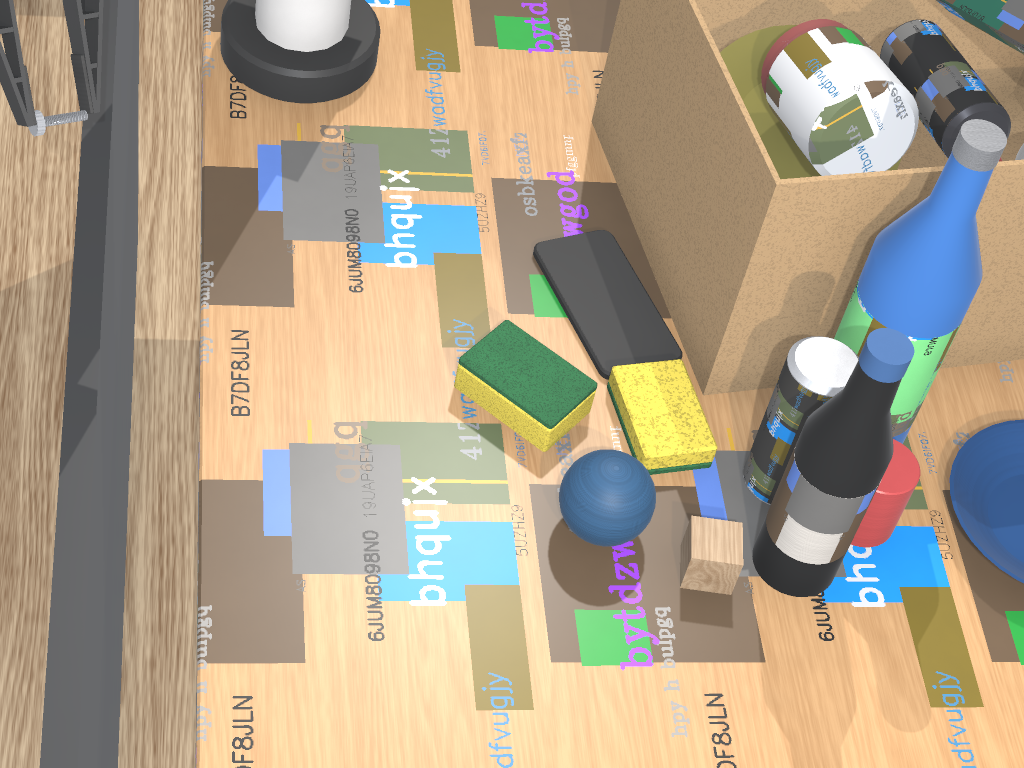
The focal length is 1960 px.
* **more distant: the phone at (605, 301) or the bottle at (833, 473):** the phone
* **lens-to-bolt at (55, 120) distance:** 4 ft
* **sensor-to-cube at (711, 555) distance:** 4 ft
